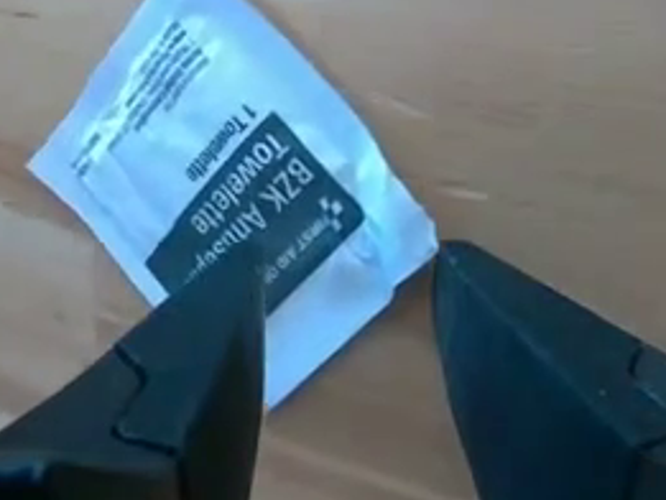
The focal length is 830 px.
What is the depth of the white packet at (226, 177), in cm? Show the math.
Physical size ~ 5.3 cm
Endpoints: (105, 56), (368, 320)
Size in pixels = sqrt((368 - 105)**2 + (320 - 56)**2) = 373 px
Depth = focal length * physical size / size in pixels = 830 * 5.3 / 373 = 11.8 cm
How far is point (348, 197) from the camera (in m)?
0.108
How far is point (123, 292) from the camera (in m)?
0.131
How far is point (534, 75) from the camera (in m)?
0.094
